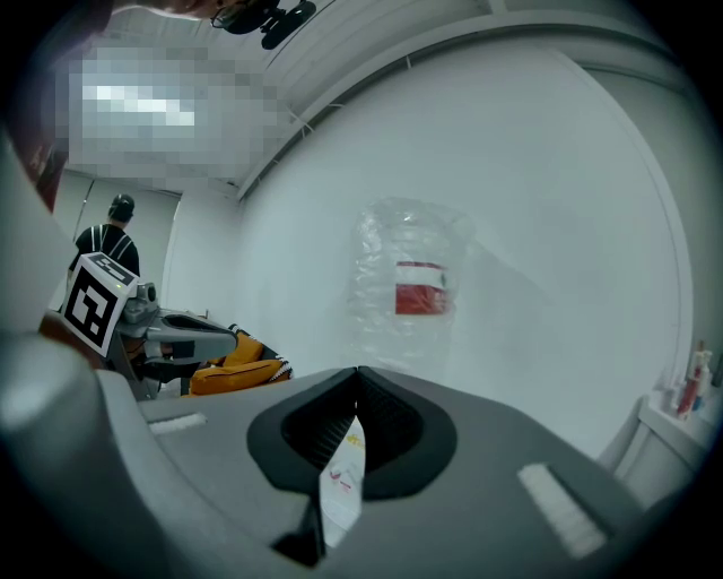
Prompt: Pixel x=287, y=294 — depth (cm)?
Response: 122.7 centimeters

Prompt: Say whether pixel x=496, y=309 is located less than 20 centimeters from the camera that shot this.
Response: No

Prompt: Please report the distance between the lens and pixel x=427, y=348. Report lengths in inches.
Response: 15.4 inches

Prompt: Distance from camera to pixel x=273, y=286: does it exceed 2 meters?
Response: No

